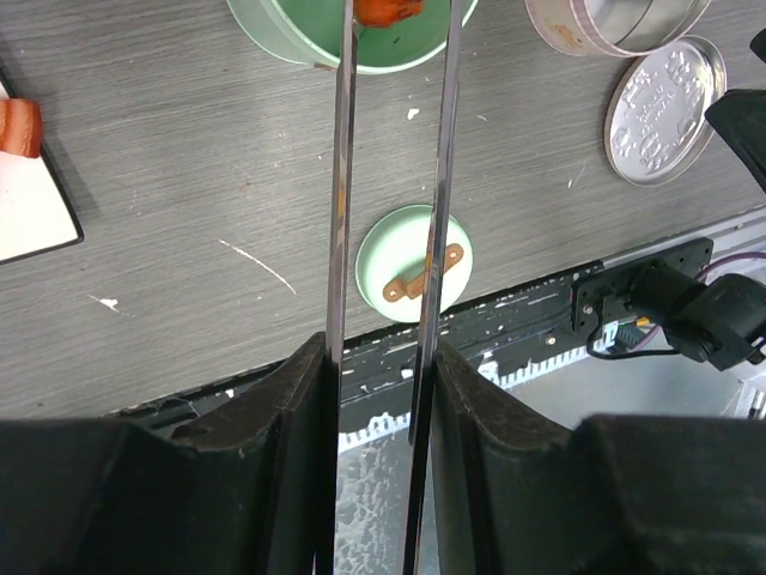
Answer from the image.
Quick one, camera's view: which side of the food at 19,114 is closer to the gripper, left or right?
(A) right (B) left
(A) right

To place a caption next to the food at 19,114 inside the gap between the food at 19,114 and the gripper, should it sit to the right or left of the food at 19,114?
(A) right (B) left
(A) right

